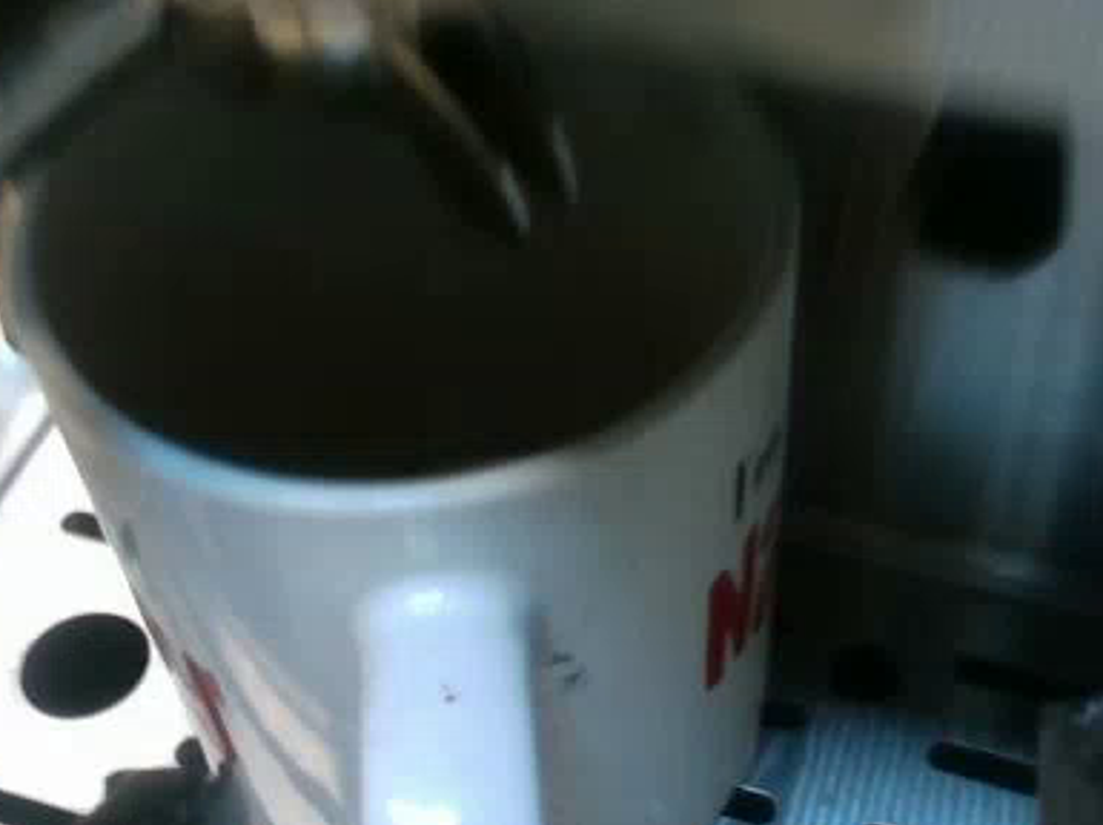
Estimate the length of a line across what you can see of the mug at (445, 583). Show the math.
True size: about 7.4 cm
Edges: (130, 581), (772, 586)
Size in the image = sqrt((772 - 130)^2 + (586 - 581)^2) = 642 px
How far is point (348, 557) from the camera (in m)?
0.165
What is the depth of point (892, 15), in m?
0.071
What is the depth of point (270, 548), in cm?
16.6
